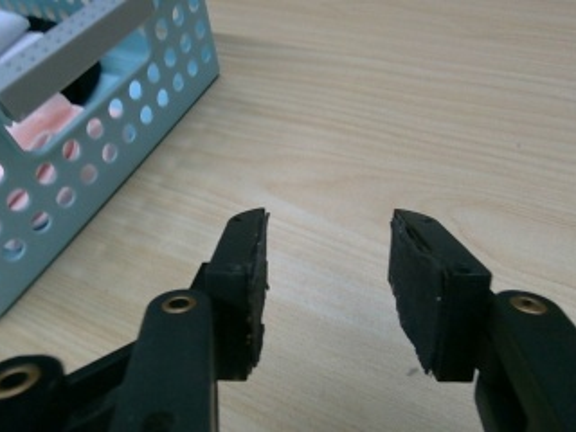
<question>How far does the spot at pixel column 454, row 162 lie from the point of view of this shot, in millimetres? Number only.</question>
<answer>197</answer>
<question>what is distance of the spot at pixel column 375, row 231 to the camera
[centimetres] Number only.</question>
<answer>17.7</answer>
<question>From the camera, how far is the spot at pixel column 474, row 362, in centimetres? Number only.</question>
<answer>7.5</answer>
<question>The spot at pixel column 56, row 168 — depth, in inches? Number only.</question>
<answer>6.5</answer>
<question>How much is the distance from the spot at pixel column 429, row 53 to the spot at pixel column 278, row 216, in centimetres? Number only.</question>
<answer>16.1</answer>
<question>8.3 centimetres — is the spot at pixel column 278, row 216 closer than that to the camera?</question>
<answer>no</answer>
